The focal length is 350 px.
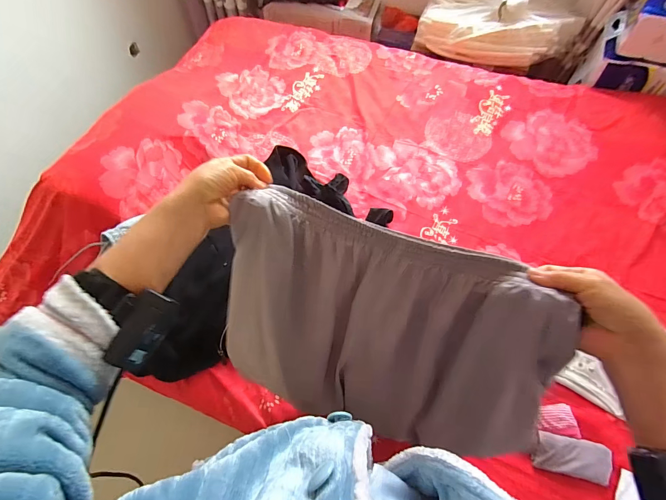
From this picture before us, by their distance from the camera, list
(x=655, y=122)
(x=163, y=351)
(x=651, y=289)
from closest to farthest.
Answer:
1. (x=163, y=351)
2. (x=651, y=289)
3. (x=655, y=122)

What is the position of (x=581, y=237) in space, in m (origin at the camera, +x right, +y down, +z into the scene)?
(0.721, -0.033, 1.098)

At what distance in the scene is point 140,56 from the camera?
2131mm

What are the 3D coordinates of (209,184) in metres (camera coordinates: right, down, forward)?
(-0.130, -0.067, 0.360)

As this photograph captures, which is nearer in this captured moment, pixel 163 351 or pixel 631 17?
pixel 163 351

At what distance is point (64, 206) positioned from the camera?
3.068 feet

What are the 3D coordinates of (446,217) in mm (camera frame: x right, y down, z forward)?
(353, -97, 1150)

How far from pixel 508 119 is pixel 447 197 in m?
0.42

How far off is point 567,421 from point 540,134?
93.3 cm

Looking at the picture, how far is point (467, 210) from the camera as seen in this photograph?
3.795 feet

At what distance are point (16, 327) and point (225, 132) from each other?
1.12 meters

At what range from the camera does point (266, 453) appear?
10.55 inches

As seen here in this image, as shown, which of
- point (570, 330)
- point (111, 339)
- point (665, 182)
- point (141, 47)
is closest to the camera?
point (111, 339)

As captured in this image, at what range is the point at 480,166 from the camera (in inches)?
49.23

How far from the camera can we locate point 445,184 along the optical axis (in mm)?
1217

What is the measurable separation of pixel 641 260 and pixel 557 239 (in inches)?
9.33

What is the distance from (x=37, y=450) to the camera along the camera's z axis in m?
0.20

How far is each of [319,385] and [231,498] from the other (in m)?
0.31

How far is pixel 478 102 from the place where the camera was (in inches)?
55.75

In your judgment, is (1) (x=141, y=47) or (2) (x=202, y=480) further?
(1) (x=141, y=47)

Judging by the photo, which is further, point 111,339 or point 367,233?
point 367,233

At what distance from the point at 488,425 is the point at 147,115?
4.138 ft

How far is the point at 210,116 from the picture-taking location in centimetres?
123.7
